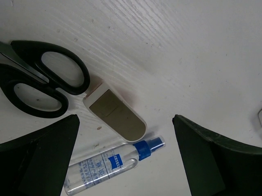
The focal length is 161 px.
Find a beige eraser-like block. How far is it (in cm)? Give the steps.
Pixel: (116, 115)
Edges: (106, 124), (126, 103)
Size in pixels = √((126 − 106)² + (124 − 103)²) = 29 px
Actual size ≈ 2.6 cm
Distance from the camera = focal length × actual size ÷ size in pixels = 161 × 2.6 ÷ 29 = 14.4 cm
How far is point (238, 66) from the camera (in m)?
0.231
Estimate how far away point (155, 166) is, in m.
0.275
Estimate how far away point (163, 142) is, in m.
0.215
